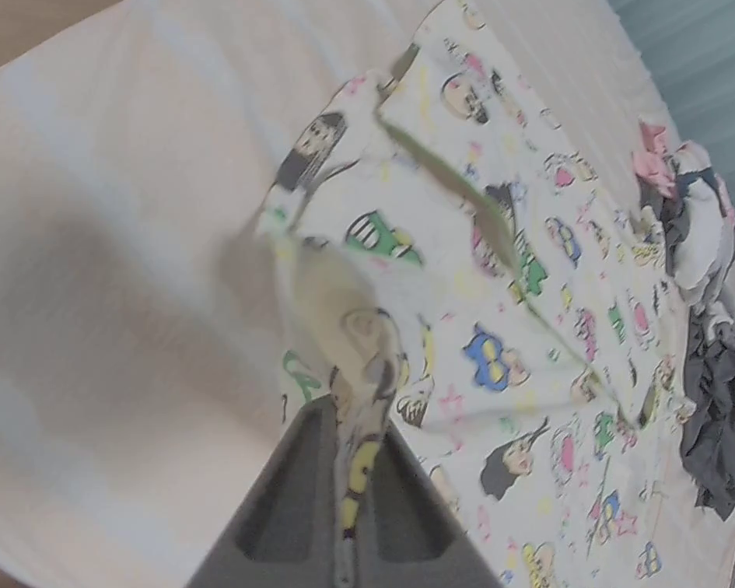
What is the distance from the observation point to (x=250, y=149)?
0.170m

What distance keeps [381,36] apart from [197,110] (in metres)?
0.154

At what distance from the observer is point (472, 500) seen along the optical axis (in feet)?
0.744

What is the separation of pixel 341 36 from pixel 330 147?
9.1 cm

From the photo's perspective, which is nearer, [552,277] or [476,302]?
[476,302]

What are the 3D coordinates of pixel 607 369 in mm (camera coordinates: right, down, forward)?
(224, 79, 358)

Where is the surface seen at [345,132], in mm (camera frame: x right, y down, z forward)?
(-11, -84, 200)

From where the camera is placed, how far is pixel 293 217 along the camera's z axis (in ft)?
0.568

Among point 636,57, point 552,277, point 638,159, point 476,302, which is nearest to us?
point 476,302

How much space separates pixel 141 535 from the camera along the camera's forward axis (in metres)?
0.128

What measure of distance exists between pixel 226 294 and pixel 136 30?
0.133 meters

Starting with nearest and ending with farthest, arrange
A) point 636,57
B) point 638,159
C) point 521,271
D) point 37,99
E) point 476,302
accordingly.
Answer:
point 37,99
point 476,302
point 521,271
point 638,159
point 636,57

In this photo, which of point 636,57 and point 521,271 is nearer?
point 521,271

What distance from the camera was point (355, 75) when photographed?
22.0 cm

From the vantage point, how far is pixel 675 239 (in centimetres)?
55.6

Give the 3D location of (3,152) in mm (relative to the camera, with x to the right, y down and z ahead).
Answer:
(-137, -45, 110)

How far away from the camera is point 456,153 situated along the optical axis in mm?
235

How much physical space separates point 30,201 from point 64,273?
0.099 feet

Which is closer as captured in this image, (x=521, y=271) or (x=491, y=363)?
(x=491, y=363)

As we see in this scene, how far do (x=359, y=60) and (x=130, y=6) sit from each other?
140 millimetres

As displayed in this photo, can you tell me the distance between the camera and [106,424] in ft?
0.409

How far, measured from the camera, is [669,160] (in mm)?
620

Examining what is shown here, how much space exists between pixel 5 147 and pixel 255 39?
0.136 meters
